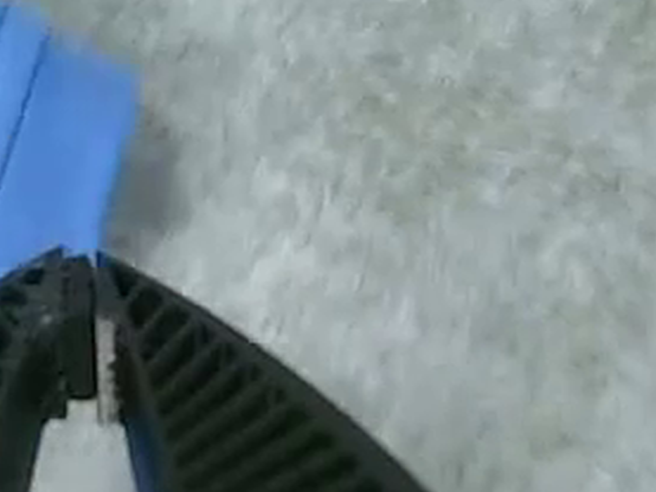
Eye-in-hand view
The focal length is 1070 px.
### I'm checking: the spot at <50, 171> further than 3.5 inches from the camera? Return a boolean.
True

### I'm checking: the spot at <247, 126> further than 3 inches from the camera? Return a boolean.
True

### I'm checking: the spot at <510, 419> further than 6 inches from the camera? Return a boolean.
True

### I'm checking: the spot at <292, 422> further than 2.1 inches from the camera? Return a boolean.
True

### I'm checking: the spot at <69, 488> further than 4 inches from the camera? Return a boolean.
True

